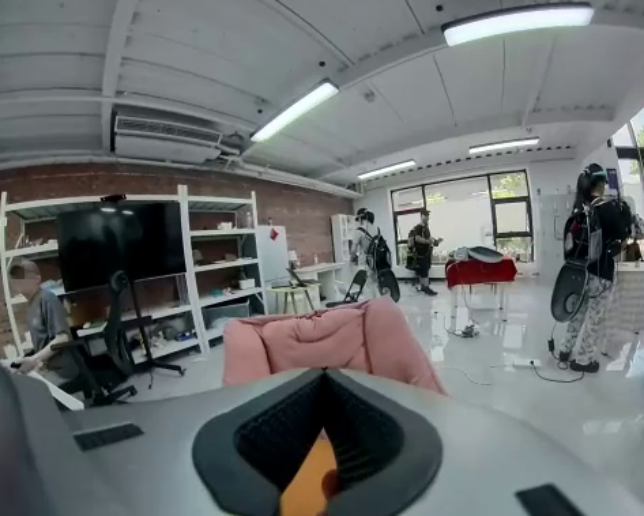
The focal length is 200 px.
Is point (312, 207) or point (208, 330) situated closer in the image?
point (208, 330)

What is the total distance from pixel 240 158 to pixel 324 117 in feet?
4.51

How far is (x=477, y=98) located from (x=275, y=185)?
3.58 metres

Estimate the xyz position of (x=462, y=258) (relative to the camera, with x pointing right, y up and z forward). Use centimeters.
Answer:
(171.0, 1.5, 224.1)

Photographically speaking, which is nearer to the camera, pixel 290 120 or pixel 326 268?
pixel 290 120

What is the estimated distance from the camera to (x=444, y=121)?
2.54m

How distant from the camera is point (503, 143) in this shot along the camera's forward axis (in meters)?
2.40

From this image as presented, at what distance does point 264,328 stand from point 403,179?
195.16 inches

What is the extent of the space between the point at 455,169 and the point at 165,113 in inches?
202.94

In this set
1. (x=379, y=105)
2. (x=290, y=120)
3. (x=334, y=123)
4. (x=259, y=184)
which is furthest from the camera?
(x=259, y=184)

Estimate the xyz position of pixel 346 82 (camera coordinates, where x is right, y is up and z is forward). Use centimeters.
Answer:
(22.9, 170.5, 167.3)

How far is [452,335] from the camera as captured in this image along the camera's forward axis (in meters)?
1.99

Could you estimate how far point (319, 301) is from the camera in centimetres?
362.3

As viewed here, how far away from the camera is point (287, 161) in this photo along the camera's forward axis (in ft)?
12.50

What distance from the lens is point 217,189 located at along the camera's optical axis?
3055 mm

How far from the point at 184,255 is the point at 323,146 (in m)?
2.80

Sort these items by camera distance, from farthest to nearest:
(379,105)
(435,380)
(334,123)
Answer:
(334,123) → (379,105) → (435,380)

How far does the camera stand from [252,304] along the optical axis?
9.988 feet

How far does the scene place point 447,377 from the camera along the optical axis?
1.34 meters

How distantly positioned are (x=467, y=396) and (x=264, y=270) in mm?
2758

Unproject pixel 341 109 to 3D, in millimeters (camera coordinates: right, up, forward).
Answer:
(240, 1930, 2378)

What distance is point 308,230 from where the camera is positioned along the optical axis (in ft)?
14.93

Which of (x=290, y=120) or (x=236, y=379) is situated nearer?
(x=236, y=379)
